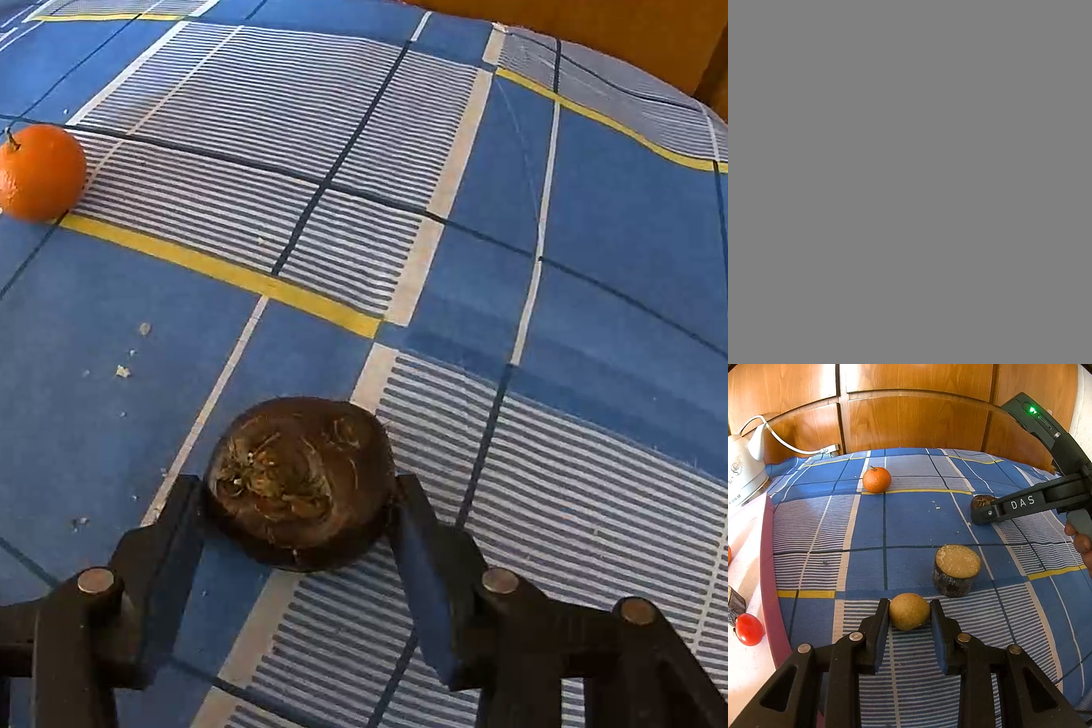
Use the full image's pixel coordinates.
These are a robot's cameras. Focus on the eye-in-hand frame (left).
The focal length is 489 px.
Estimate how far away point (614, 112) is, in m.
0.19
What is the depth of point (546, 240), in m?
0.15
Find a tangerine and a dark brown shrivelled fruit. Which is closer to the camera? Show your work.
Tangerine: at (37, 171), depth ≈ 15.0 cm
Dark brown shrivelled fruit: at (301, 482), depth ≈ 10.5 cm
Depths: 10.5 < 15.0
Closer to the camera: dark brown shrivelled fruit
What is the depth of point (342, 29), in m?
0.21
